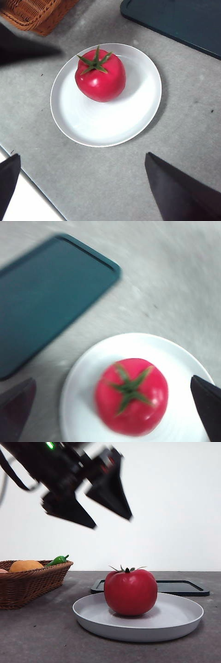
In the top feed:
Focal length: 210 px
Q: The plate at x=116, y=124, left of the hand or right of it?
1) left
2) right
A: 2
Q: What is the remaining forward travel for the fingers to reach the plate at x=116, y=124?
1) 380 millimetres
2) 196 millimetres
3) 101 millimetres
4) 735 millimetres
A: 2
